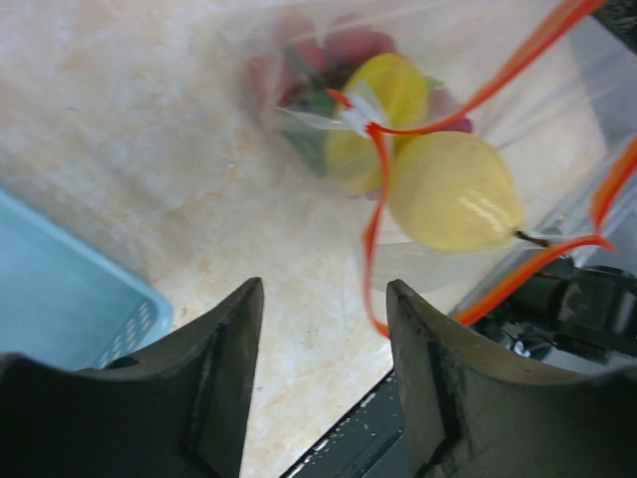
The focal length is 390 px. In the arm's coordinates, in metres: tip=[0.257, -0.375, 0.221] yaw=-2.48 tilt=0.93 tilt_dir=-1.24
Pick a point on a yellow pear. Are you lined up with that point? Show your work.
Yellow pear: at (454, 201)
Spot straight below the gripper: (236, 259)
Gap right in the image: about 0.089 m
Gap up in the image: about 0.039 m
Image right, in the arm's axes = (cos(yaw), sin(yaw)) = (cos(-2.48), sin(-2.48)) = (-0.789, -0.614)
Image up, in the arm's axes = (-sin(yaw), cos(yaw)) = (0.614, -0.789)
Move = gap right * image right + gap up * image up = 0.089 * (-0.789, -0.614) + 0.039 * (0.614, -0.789) = (-0.046, -0.085) m
Target = tip + move = (0.257, -0.375) + (-0.046, -0.085) = (0.211, -0.460) m
Distance to move = sqrt((-0.046)^2 + (-0.085)^2) = 0.097 m
Lined up (within 0.02 m)? 0.097 >= 0.02, so no
